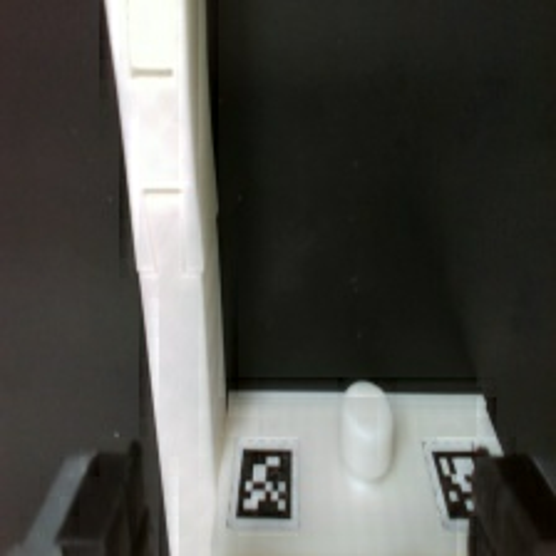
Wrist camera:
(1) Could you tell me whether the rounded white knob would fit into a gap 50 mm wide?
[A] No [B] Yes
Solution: B
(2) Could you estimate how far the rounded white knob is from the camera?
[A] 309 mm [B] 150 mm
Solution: B
